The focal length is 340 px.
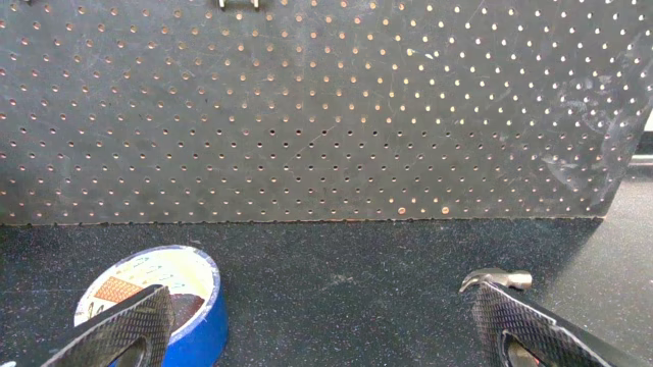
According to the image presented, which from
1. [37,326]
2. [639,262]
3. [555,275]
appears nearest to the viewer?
[37,326]

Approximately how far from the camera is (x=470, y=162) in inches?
13.91

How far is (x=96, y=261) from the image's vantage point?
31.1cm

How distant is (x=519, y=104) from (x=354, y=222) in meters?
0.21

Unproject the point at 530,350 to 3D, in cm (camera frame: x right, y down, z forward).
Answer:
(4.6, 3.7, 7.4)

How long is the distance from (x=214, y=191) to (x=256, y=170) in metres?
0.05

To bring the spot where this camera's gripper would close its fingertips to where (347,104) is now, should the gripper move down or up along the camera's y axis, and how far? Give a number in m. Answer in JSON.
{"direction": "up", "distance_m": 0.109}

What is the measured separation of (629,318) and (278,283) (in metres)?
0.30

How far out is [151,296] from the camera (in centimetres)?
8.6

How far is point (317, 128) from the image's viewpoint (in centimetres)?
32.7

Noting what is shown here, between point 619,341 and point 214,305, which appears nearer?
point 214,305

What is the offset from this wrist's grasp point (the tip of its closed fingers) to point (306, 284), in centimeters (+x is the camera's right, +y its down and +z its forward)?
(-1.6, 5.6, 19.6)

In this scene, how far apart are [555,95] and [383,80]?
0.17m

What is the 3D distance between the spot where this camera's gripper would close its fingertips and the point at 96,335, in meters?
0.06

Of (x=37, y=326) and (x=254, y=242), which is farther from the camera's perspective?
(x=254, y=242)

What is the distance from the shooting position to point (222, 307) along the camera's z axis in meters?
0.24

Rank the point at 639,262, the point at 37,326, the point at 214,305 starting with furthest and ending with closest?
the point at 639,262, the point at 37,326, the point at 214,305

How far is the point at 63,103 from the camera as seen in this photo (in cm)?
30.3

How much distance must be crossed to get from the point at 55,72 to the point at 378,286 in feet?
1.12

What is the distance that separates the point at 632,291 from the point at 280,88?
0.37 m

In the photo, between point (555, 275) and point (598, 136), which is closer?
point (555, 275)

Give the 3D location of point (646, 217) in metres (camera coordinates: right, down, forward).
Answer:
(0.390, 0.037, 0.402)

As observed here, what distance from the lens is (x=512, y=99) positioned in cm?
32.7

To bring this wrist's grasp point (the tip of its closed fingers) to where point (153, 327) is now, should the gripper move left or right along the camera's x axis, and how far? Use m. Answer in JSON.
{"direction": "left", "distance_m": 0.045}

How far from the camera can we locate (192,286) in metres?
0.27

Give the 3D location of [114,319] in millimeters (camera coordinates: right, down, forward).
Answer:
(-46, 29, 73)

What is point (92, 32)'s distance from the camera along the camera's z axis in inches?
10.98
